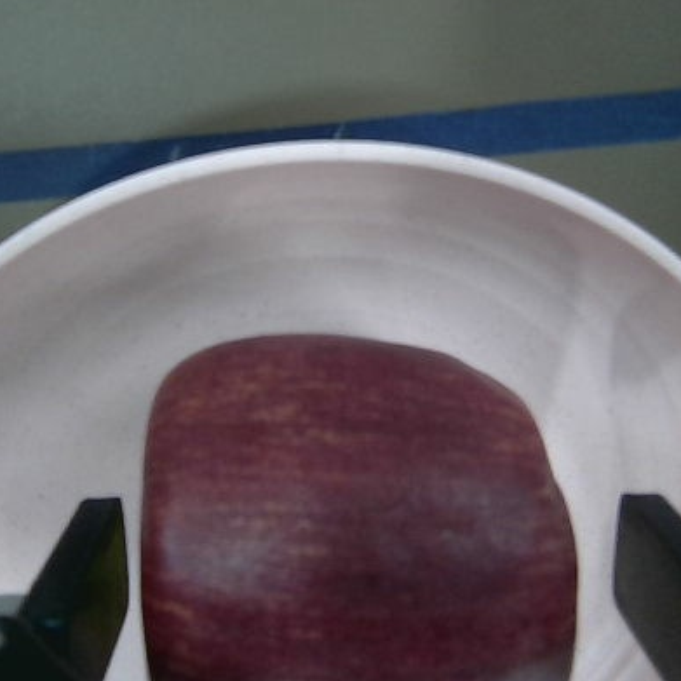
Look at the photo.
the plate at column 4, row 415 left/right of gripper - left
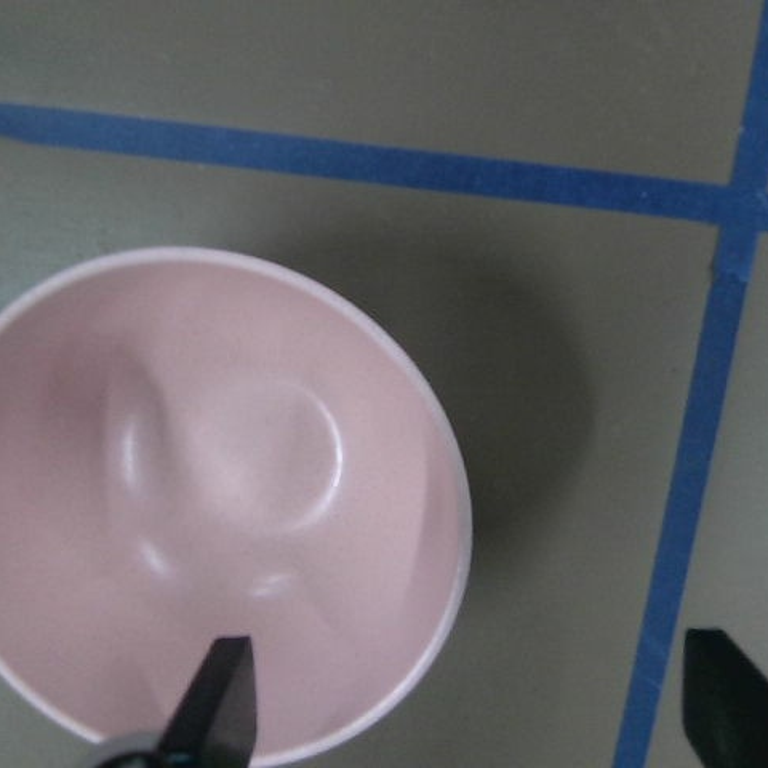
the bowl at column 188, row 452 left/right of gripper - left
